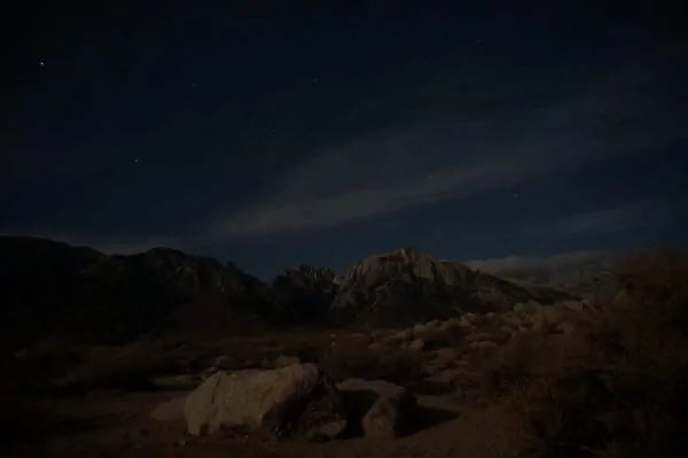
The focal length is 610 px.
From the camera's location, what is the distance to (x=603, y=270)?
721 cm

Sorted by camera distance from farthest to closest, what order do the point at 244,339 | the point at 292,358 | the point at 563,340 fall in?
the point at 244,339
the point at 292,358
the point at 563,340

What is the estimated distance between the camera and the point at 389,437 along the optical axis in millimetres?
8523

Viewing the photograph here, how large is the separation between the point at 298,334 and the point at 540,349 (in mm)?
38494

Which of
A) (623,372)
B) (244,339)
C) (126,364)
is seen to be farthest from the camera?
(244,339)

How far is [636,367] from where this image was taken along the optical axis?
19.1ft

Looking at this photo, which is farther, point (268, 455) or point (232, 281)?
point (232, 281)

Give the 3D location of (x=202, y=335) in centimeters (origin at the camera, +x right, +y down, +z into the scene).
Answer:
(-1091, 822, 4688)

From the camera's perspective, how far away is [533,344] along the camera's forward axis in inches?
361

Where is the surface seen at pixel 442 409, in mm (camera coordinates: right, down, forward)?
(1691, 3104, 10492)

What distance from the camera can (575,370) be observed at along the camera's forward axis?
6.06 m

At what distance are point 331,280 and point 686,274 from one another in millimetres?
73601

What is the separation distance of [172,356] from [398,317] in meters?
42.3

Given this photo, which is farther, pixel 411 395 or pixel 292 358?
pixel 292 358

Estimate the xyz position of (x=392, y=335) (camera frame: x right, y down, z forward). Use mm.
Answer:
(2121, 4642, 26484)

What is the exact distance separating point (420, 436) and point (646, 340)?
3.56 m

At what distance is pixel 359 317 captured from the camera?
6381 centimetres

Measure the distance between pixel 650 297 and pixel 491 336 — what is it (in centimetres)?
1477

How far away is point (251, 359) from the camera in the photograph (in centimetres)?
2167

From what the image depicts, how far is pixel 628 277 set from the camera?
6.97 m

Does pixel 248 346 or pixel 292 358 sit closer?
pixel 292 358

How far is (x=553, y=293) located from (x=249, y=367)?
2203 inches

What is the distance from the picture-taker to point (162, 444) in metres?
8.77
